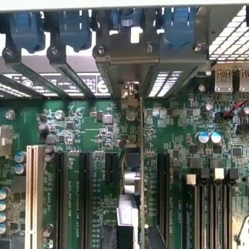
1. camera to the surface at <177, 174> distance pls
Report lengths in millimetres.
about 227 millimetres
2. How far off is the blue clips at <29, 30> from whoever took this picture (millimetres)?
about 110 millimetres
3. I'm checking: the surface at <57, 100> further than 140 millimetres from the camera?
yes
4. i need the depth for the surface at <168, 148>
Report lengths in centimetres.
about 22.8 centimetres
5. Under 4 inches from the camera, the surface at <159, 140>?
no
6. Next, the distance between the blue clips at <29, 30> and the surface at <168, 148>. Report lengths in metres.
about 0.149 metres
